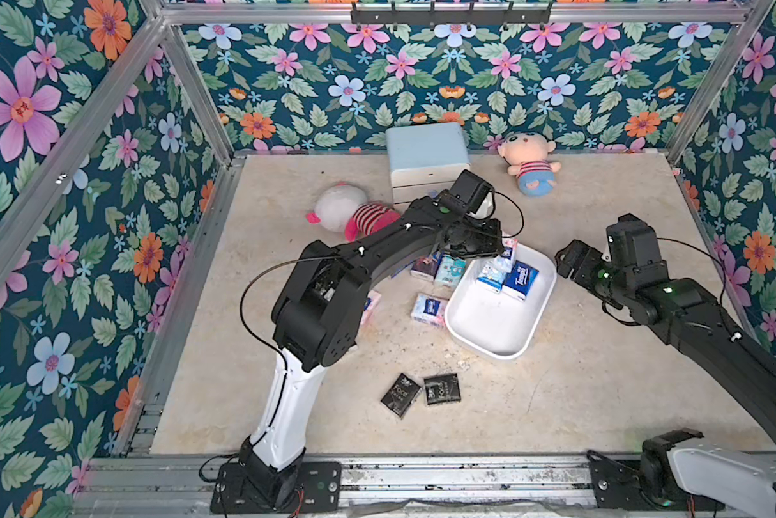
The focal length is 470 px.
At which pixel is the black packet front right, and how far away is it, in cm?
(439, 389), 83.3 cm
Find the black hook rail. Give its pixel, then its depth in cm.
(393, 17), 93.9 cm
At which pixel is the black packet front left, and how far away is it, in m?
(403, 390), 0.830 m
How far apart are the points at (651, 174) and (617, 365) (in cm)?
52.8
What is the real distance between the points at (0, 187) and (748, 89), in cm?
132.3
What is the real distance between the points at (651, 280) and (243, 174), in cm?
96.5
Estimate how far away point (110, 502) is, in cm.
74.1
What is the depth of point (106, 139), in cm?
83.3
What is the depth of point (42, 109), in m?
0.69
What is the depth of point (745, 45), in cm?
98.6
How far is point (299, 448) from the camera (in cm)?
65.9
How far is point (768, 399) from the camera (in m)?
0.47
